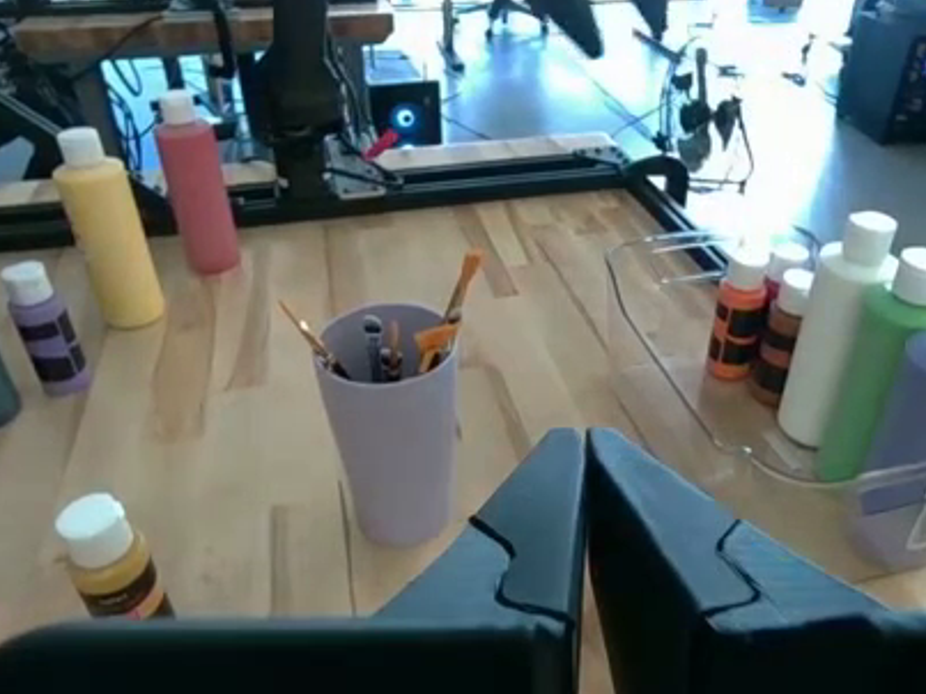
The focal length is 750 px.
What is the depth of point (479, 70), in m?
3.949
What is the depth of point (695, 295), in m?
0.685
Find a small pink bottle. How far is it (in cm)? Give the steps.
Location: (187, 136)
Opposite edges: (175, 91), (214, 271)
Size in the image = √((214 − 175)² + (271 − 91)²) = 184 px
True size ≈ 16.3 cm
Depth = focal length × true size ÷ size in the image = 750 × 16.3 ÷ 184 = 66.4 cm
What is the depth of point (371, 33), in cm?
164.4
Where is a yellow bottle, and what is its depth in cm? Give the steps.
Location: (95, 187)
Opposite edges: (73, 129), (142, 324)
Size in the image = √((142 − 73)² + (324 − 129)²) = 207 px
True size ≈ 16.3 cm
Depth = focal length × true size ÷ size in the image = 750 × 16.3 ÷ 207 = 59.1 cm
